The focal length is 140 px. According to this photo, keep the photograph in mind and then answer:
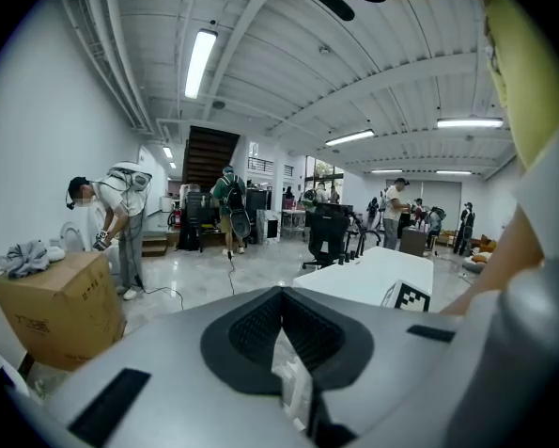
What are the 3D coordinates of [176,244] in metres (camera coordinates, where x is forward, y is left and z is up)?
(2.450, 2.051, -0.419)

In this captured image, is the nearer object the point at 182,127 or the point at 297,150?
the point at 182,127

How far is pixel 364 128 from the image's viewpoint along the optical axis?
8.445 feet

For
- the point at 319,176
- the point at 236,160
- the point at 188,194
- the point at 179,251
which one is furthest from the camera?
the point at 319,176

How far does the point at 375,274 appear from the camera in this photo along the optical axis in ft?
3.225

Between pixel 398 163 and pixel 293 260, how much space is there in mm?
4935

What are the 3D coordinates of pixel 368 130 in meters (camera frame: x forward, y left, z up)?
(2.199, -1.761, 1.819)

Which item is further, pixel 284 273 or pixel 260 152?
pixel 260 152

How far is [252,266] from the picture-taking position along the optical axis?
7.119 feet

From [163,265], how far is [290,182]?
4.174 meters

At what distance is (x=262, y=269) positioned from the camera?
83.78 inches

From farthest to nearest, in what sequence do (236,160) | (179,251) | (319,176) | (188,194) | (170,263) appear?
1. (319,176)
2. (236,160)
3. (188,194)
4. (179,251)
5. (170,263)

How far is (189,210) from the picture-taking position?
275.0 centimetres

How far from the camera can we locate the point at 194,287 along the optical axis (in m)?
1.441

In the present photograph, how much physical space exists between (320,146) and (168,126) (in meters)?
4.147

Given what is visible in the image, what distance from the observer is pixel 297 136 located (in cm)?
336.5

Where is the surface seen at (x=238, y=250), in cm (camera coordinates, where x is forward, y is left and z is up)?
(266.9, 79.8, -52.3)

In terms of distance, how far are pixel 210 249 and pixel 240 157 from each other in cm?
247.4

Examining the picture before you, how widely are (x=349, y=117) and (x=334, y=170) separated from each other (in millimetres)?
2276

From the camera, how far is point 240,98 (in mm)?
1966

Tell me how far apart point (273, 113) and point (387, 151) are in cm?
349.9

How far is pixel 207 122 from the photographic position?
240.2 centimetres

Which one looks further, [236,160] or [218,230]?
[236,160]
